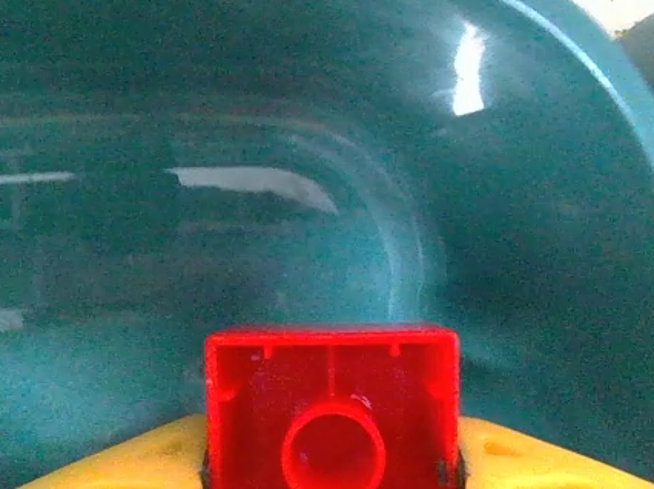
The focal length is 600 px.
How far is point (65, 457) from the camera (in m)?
0.115
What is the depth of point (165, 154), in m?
0.116
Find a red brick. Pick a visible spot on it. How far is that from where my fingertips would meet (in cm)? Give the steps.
Where the fingertips would meet: pixel (333, 447), depth ≈ 9.4 cm
Red brick: pixel (332, 397), depth ≈ 7.1 cm
Forward = object depth − fingertip depth = 7.1 − 9.4 = -2.3 cm
Right of the fingertips ≈ -0.1 cm
Down from the fingertips ≈ -1.4 cm
Straight-line distance = √(forward² + right² + down²) = √((-2.3)² + (-0.1)² + (-1.4)²) = 2.7 cm
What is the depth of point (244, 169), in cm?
12.2
